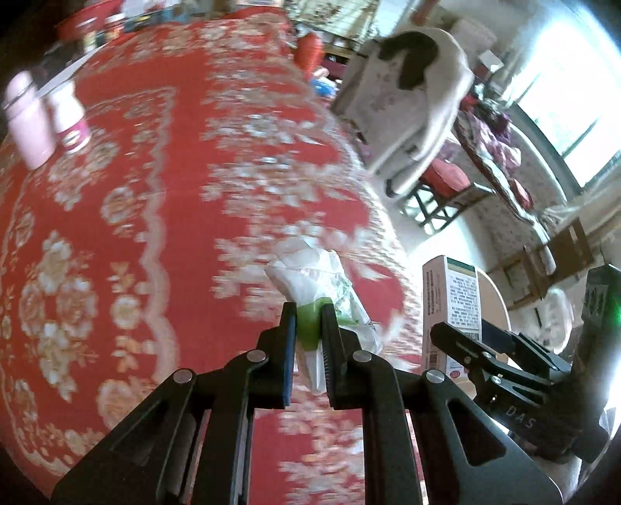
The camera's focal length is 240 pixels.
Tell me the distance from the camera to the spot at [207, 178]. Report lengths in cm.
~24.0 cm.
The spot at [154, 298] is how far from the spot at [170, 236]? Report lengths in cm.
~6.1 cm.
Give the depth of the spot at [170, 236] relative to the camera. Report lengths in cm.
~19.9 cm.
I want to know how far the spot at [321, 456] is from the camera. Report lengths in cm.
~15.0 cm.
Which is the more distant of the spot at [339, 424] and the spot at [119, 161]?
The spot at [119, 161].
Work out whether the spot at [154, 298] or the spot at [328, 122] is the more distant one.
The spot at [328, 122].
How far are the spot at [321, 456] and the spot at [207, 178] from each other? Report lengths in cm.
~29.9 cm.
